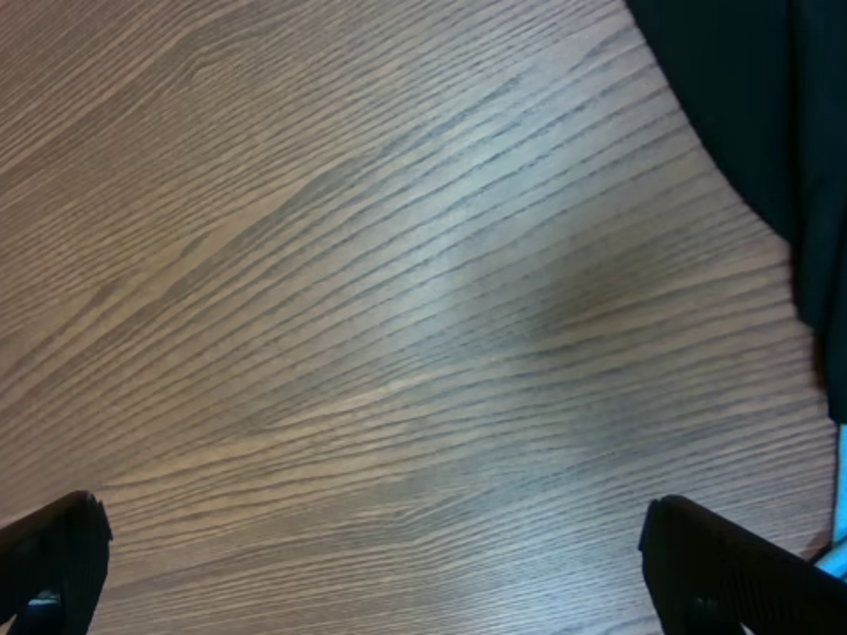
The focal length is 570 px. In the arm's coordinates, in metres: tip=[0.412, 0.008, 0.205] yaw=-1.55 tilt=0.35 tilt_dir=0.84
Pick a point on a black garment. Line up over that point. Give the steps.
Black garment: pixel (821, 159)
Where the gripper would land: (481, 306)
Error right in the picture ≈ 0.132 m
Error up in the picture ≈ 0.070 m
Picture right, in the arm's axes = (cos(yaw), sin(yaw)) = (cos(-1.55), sin(-1.55)) = (0.021, -1.000)
Picture up, in the arm's axes = (-sin(yaw), cos(yaw)) = (1.000, 0.021)
Move = error right × picture right + error up × picture up = 0.132 × (0.021, -1.000) + 0.070 × (1.000, 0.021) = (0.073, -0.131) m
New position = tip + move = (0.412, 0.008) + (0.073, -0.131) = (0.485, -0.123) m
Distance to move = √(0.073² + (-0.131)²) = 0.150 m
Lined up before moving (within 0.02 m)? 0.150 ≥ 0.02, so no
